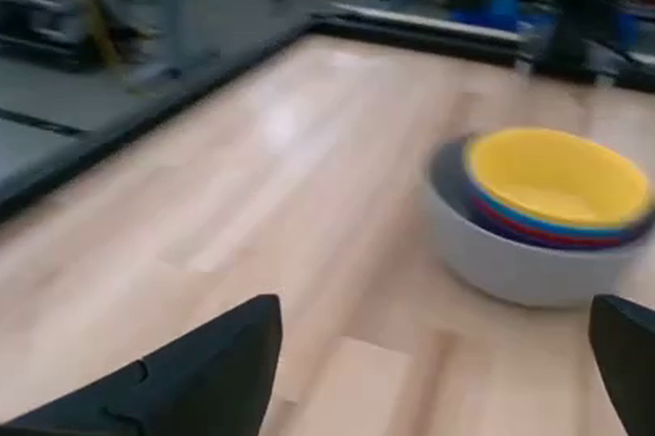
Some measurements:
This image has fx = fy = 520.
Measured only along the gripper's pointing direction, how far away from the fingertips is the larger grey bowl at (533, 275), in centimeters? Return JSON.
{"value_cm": 19}

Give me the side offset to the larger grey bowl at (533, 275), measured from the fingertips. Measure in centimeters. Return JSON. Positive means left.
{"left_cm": -7}

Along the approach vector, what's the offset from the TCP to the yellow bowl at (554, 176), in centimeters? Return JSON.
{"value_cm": 28}

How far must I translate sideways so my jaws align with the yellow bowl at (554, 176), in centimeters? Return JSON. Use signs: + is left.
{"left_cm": -11}

